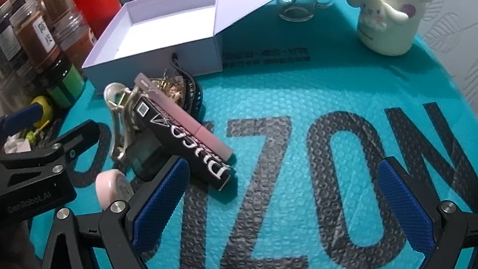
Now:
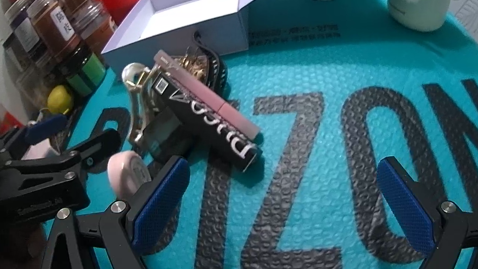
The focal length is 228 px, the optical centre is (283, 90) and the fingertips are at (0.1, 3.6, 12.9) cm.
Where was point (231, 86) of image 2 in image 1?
[206, 107]
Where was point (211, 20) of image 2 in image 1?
[188, 43]
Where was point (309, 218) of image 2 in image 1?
[278, 230]
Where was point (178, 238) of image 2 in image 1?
[162, 249]
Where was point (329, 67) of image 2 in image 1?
[297, 92]
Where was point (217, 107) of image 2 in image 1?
[194, 130]
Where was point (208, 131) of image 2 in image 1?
[186, 154]
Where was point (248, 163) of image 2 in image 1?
[223, 183]
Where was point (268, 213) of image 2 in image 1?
[242, 226]
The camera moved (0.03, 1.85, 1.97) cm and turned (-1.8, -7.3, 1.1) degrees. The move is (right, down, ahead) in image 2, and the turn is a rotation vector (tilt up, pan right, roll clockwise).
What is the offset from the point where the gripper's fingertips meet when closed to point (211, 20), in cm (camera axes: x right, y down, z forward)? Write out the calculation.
Match in image 1: (188, 43)
Lens distortion: too large to triangulate
Depth ≈ 25.3 cm
Right of the camera ≈ -8.5 cm
Down from the camera ≈ -8.3 cm
Offset = (right, down, depth) - fingertips = (-8.5, -8.3, 25.3) - (0.1, 3.6, 12.9) = (-8.6, -11.9, 12.4) cm
Between the fingers? no
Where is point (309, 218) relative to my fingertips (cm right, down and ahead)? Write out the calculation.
Match in image 1: (278, 230)
Lens distortion: too large to triangulate
Depth ≈ 15.1 cm
Right of the camera ≈ 1.9 cm
Down from the camera ≈ 9.6 cm
Offset = (right, down, depth) - fingertips = (1.9, 9.6, 15.1) - (0.1, 3.6, 12.9) = (1.8, 6.0, 2.2) cm
Between the fingers? no
